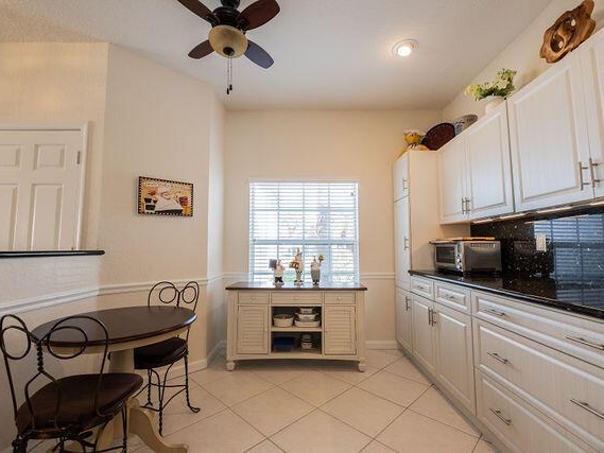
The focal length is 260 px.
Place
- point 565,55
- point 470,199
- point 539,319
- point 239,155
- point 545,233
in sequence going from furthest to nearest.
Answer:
point 239,155 → point 470,199 → point 545,233 → point 565,55 → point 539,319

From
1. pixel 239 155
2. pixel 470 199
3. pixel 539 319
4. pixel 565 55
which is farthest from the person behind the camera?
pixel 239 155

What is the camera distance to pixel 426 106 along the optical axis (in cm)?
335

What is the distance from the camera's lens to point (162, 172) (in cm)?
257

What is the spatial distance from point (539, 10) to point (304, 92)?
2056mm

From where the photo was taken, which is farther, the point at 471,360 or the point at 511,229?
the point at 511,229

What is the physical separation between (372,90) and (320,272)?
215cm

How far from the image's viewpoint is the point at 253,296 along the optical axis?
8.85ft

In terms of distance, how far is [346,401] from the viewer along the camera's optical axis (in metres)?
2.13

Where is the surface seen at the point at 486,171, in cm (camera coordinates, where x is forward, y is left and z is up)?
(217, -151, 45)

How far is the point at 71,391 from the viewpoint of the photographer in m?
1.23

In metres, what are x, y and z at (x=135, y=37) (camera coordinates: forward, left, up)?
(2.26, 1.43, 1.62)

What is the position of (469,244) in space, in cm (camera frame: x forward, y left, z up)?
(232, -146, -16)

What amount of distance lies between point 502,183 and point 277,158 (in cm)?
238

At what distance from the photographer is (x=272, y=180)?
3.40m

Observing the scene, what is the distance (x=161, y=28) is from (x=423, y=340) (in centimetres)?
354

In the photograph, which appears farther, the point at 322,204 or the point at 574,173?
the point at 322,204

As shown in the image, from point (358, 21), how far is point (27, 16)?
2.58m

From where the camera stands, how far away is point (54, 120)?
7.40 feet

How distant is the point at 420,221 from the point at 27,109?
3821 millimetres

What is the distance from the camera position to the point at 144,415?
1585 millimetres

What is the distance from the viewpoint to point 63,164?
224 cm
